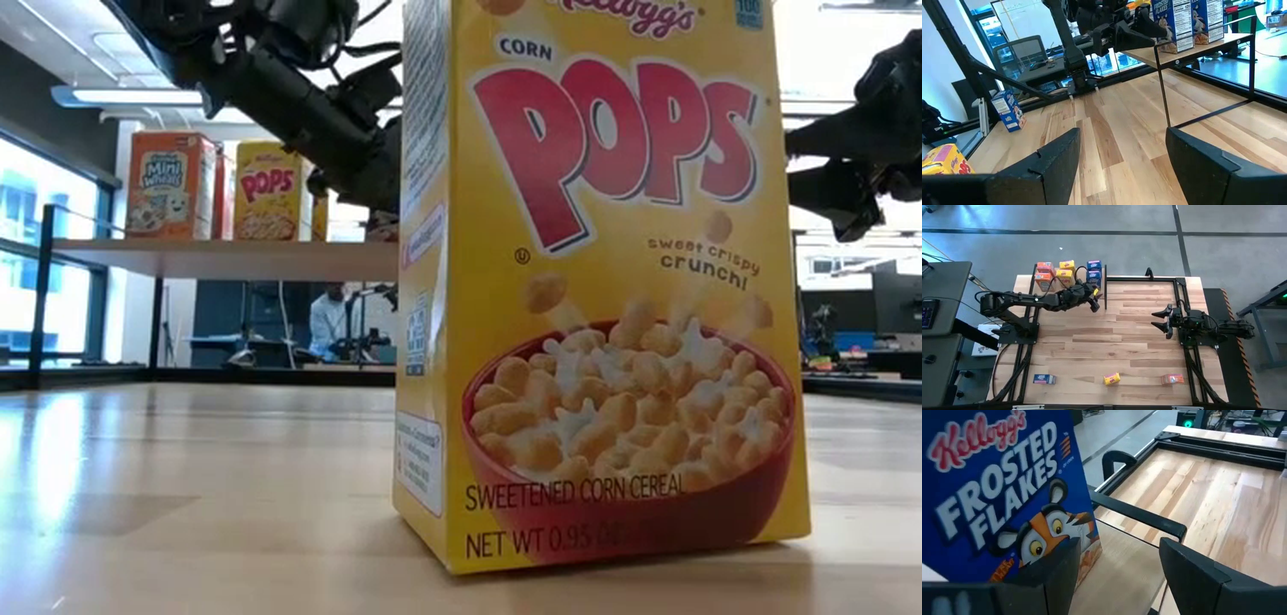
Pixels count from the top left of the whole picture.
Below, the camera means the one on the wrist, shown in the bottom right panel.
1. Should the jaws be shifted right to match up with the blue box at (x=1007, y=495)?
No.
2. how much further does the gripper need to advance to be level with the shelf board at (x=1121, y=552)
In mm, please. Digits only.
31
